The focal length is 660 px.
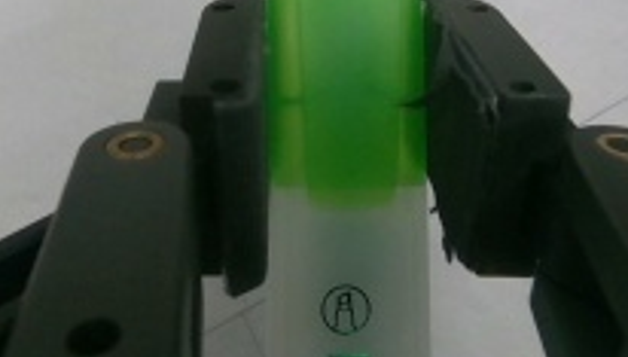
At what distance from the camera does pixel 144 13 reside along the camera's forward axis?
145mm

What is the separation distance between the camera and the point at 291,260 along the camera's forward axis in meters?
0.099

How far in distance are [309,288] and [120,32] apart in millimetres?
78

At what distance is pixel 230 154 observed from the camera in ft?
0.265

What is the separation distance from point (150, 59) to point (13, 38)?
30 mm

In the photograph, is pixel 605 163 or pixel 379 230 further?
pixel 379 230

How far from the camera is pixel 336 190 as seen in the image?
0.099m

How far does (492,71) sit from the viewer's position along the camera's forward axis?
0.084m

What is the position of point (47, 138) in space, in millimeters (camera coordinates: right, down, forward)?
(-56, -8, 137)

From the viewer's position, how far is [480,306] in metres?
0.144

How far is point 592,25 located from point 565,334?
0.348ft

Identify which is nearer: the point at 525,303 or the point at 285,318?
the point at 285,318

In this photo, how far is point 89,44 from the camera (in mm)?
142

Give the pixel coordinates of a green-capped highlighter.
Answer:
(342,111)

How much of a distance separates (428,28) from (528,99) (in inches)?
1.06

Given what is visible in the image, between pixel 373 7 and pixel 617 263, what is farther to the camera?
pixel 373 7

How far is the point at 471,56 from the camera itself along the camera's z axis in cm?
8.8

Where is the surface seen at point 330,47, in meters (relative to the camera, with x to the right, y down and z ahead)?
(0.002, -0.020, 0.098)
